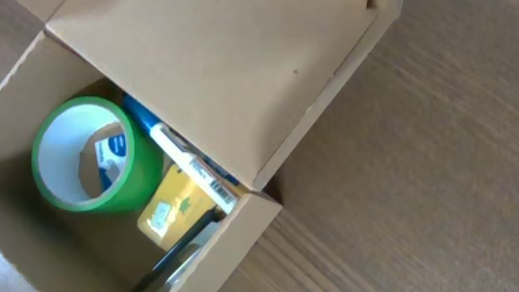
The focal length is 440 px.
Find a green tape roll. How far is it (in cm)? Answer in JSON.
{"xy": [86, 114], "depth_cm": 36.2}
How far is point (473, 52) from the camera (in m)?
0.342
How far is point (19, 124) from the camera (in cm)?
33.3
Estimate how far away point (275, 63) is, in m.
0.271
